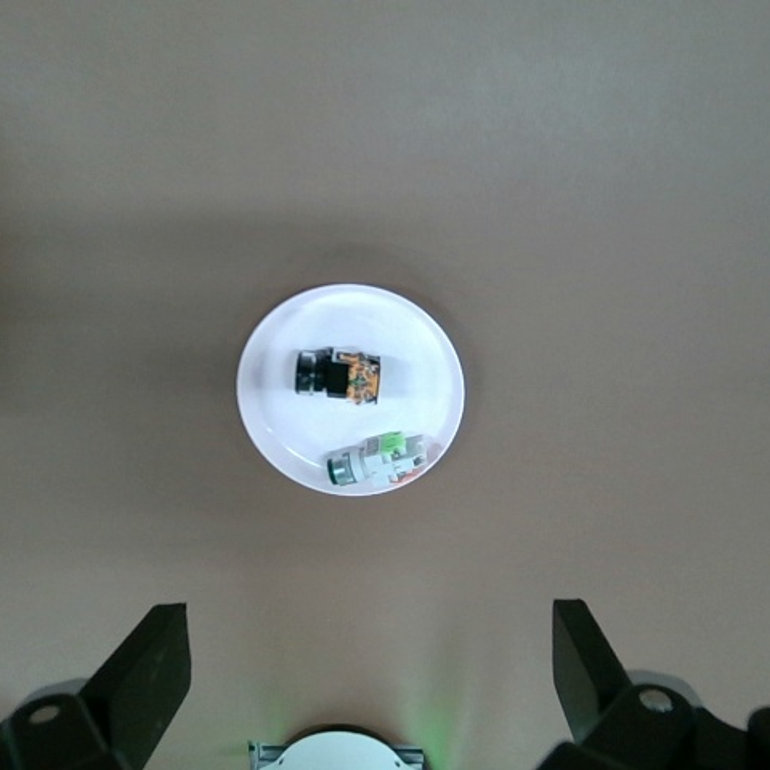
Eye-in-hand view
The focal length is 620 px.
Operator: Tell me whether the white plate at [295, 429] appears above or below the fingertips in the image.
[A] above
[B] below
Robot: [A] above
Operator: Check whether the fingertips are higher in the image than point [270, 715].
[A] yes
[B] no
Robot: [A] yes
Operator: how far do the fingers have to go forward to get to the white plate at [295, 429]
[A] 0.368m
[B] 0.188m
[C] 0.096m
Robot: [A] 0.368m
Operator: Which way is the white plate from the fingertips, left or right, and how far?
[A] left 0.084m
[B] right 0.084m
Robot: [A] left 0.084m
